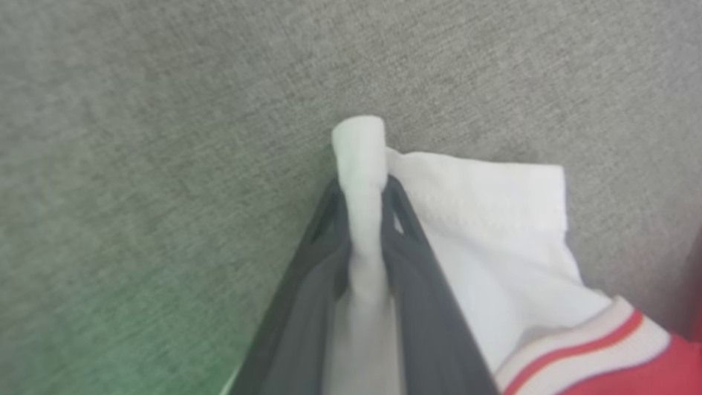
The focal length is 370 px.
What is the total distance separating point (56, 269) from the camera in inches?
3.38

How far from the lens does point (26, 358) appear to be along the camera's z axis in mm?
87

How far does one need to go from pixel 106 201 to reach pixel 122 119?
0.019 m

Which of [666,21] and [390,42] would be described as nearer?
[390,42]

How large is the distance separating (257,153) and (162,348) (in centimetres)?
5.2

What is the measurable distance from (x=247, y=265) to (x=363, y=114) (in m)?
0.049

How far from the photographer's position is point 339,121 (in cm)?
9.6

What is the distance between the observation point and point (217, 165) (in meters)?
0.091

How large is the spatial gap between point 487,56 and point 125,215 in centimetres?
10.6

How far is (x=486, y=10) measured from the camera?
0.104m

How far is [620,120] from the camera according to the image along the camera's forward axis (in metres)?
0.124

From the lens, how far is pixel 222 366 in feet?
0.322

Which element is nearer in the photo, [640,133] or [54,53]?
[54,53]

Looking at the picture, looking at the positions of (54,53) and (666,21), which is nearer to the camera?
(54,53)

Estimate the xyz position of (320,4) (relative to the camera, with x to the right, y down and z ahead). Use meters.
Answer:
(-0.008, -0.050, 0.091)

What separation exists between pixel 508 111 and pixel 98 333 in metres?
0.124

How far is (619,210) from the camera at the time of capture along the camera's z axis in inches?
5.11

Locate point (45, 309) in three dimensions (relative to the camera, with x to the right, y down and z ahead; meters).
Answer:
(-0.068, 0.025, 0.086)

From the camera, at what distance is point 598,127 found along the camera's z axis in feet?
0.399

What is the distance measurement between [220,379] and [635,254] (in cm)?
15.0

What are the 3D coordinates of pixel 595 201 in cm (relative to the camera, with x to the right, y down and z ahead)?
(8.8, 0.2, 12.6)
